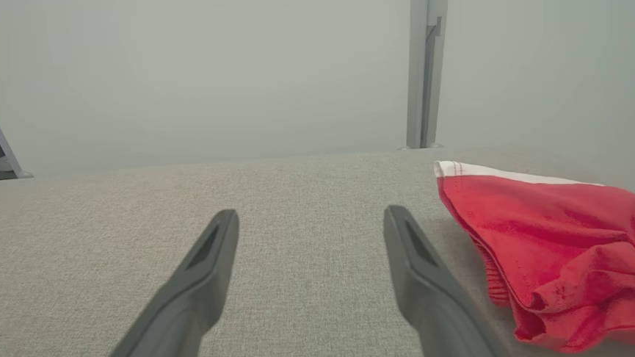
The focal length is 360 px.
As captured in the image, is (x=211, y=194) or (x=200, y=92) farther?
(x=200, y=92)

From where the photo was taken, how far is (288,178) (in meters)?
0.449

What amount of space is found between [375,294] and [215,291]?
21.0 centimetres

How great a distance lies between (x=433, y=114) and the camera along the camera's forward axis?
2.619 ft

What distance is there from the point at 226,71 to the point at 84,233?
490mm

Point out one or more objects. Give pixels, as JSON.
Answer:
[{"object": "white band", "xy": [450, 169]}]

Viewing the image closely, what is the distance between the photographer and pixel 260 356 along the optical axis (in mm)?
232

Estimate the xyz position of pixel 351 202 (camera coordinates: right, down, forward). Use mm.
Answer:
(34, 25, 383)

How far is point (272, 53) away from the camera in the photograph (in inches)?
29.28

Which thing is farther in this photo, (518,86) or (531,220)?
(518,86)

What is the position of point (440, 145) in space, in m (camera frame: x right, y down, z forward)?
(0.274, -0.075, 0.824)

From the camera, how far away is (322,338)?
0.241 m

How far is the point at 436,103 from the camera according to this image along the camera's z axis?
2.589 ft

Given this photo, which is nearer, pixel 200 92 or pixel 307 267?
pixel 307 267

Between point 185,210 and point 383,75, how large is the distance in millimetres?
527

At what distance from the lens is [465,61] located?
74.7 centimetres

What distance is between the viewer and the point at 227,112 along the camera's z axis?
803 millimetres

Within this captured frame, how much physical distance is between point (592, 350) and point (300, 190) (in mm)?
288
